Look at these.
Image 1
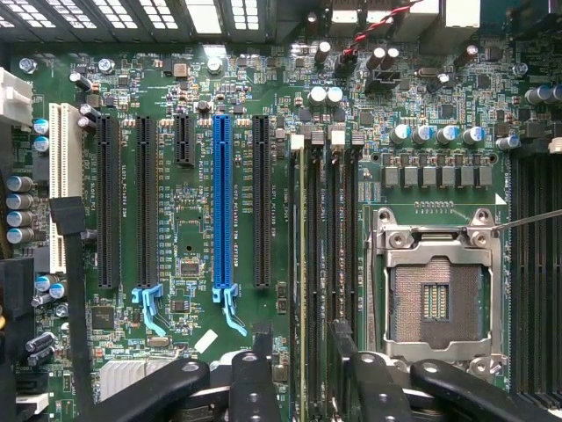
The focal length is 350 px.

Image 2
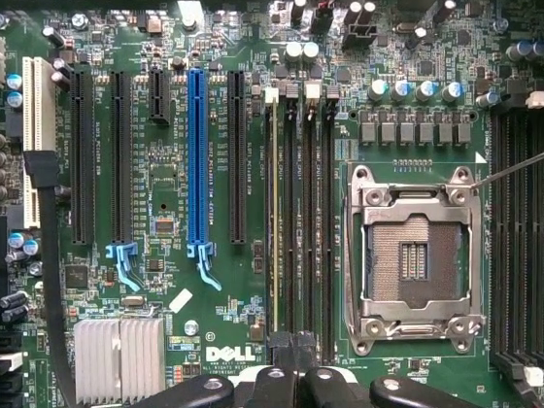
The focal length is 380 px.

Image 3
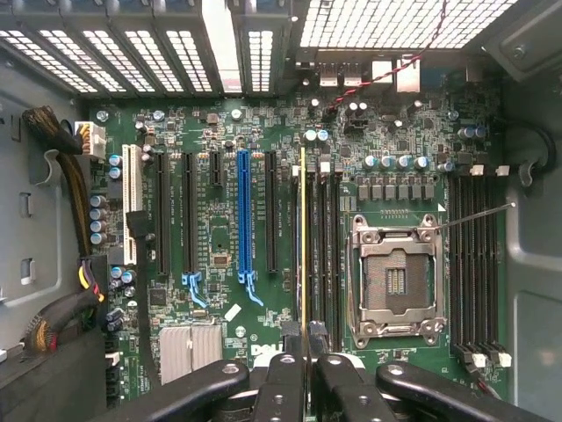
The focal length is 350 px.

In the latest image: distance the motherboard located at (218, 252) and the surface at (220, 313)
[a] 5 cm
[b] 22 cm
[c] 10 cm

a

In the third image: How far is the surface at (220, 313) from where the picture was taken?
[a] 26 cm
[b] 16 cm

a

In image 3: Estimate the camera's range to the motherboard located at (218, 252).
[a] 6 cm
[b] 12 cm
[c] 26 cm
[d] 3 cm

c

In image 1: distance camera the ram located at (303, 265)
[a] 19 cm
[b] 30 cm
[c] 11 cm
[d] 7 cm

a

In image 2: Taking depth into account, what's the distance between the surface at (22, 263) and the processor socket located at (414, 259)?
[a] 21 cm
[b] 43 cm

a

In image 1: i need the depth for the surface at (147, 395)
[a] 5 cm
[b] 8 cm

b

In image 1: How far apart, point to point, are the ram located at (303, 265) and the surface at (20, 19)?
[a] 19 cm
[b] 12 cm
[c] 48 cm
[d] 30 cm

a

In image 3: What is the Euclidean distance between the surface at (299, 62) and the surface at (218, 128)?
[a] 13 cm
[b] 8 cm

b

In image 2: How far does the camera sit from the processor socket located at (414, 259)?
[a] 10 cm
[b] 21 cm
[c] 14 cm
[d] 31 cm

b

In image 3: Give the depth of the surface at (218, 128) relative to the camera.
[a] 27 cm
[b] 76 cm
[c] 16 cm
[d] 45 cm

a

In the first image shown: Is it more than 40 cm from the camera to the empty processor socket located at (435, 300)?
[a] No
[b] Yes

a

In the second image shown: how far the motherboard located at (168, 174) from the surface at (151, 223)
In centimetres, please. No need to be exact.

3 cm

